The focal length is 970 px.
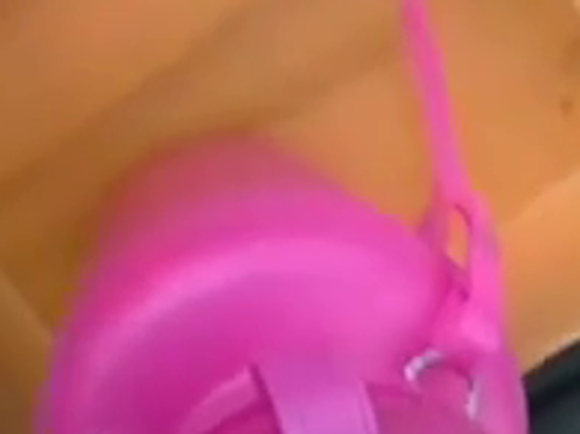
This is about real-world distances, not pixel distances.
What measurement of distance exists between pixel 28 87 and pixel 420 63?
0.335ft

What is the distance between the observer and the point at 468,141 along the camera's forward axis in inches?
10.39

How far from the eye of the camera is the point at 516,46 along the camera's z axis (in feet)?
0.855

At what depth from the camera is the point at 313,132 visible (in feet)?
0.856

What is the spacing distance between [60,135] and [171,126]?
28 mm

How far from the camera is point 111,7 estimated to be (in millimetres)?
253

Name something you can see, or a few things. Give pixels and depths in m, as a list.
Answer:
- orange tray (275,34): 0.256 m

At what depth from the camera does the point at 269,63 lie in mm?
257

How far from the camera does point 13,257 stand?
261 mm

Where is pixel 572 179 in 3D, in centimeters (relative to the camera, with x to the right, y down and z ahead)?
(7.9, -1.0, 26.8)

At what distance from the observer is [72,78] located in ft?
0.835

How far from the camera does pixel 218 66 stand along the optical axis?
257 mm

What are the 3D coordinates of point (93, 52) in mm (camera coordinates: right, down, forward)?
(-50, -42, 254)
